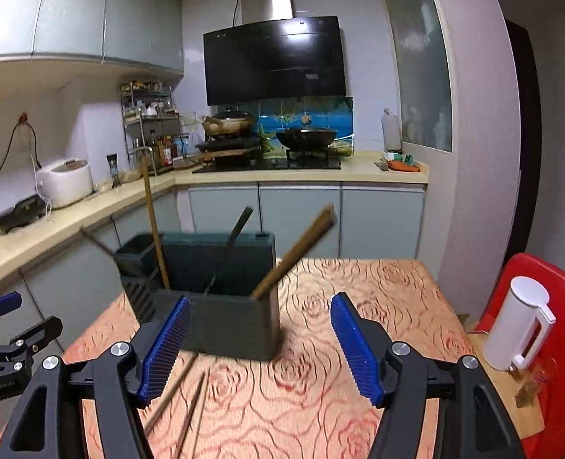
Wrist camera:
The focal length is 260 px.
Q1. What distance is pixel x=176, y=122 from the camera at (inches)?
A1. Its depth is about 60.9 in.

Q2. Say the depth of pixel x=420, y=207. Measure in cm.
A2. Pixel x=420, y=207 sits about 102.0 cm away.

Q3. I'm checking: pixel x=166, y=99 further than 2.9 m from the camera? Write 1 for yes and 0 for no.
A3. 0

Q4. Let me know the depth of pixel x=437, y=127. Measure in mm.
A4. Estimated at 826 mm.

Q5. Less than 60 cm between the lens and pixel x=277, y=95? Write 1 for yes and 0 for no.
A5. 0

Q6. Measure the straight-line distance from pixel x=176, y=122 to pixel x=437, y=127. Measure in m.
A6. They're about 1.550 m apart.

